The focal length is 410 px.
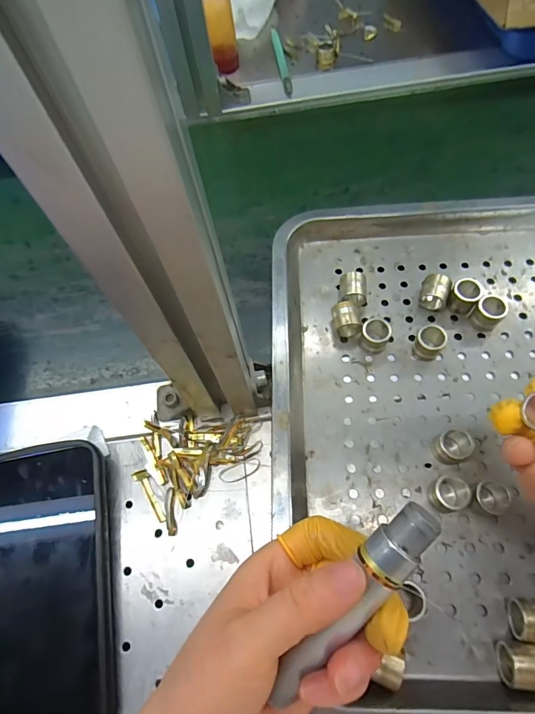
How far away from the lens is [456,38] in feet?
1.60

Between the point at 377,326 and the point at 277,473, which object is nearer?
the point at 277,473

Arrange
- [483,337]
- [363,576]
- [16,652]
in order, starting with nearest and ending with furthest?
[363,576], [16,652], [483,337]

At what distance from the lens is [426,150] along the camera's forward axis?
39.9 centimetres

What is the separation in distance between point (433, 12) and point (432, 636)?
0.66 metres

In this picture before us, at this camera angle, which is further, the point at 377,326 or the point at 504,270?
the point at 504,270

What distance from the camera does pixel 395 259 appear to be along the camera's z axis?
0.34 m

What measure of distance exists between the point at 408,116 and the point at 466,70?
11.8cm

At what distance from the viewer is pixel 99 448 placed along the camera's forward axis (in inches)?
11.29

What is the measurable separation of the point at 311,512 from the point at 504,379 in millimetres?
164

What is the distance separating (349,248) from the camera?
349 mm

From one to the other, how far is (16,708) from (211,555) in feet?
0.42

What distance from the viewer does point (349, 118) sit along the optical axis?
422 mm

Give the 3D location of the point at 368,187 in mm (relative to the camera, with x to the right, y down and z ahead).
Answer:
(95, -158, 388)

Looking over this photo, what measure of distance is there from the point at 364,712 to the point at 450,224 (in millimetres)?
332

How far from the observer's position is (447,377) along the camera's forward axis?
29.6cm

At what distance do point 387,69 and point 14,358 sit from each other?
47.8 cm

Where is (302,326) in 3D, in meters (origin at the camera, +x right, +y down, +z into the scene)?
(0.027, -0.023, 0.321)

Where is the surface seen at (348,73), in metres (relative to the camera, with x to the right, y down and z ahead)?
(0.089, -0.312, 0.456)

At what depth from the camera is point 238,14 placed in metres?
0.49

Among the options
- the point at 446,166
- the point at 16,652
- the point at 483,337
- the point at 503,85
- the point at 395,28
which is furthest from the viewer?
the point at 395,28

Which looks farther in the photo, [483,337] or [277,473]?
[483,337]

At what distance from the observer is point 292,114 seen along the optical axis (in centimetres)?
44.5
